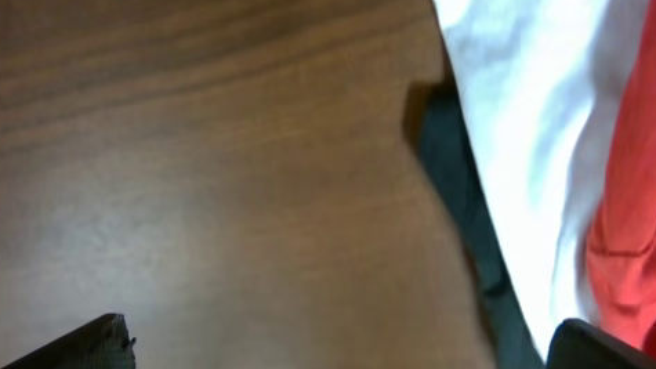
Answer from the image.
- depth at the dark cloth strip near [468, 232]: 19 centimetres
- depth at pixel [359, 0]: 15 centimetres
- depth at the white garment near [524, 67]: 15 centimetres
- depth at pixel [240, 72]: 17 centimetres
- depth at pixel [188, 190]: 20 centimetres
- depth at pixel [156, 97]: 18 centimetres
